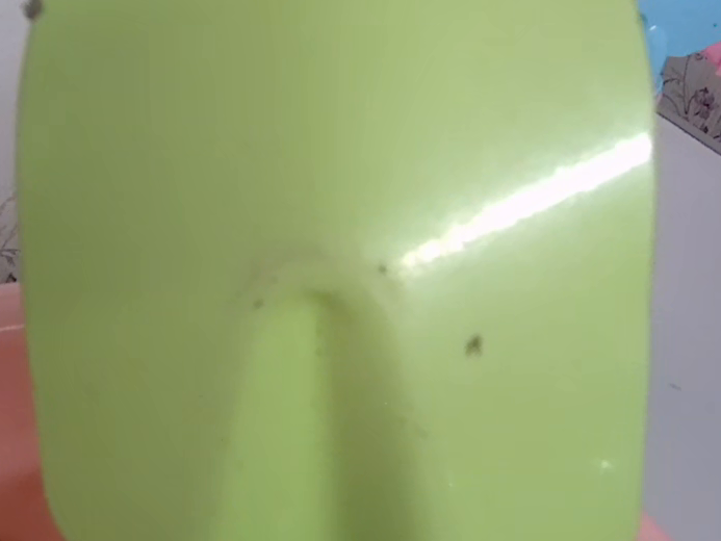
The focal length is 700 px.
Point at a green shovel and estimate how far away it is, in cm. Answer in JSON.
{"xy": [338, 117], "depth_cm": 7.0}
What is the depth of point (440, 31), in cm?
6.9
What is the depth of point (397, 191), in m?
0.07
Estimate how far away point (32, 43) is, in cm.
7.5
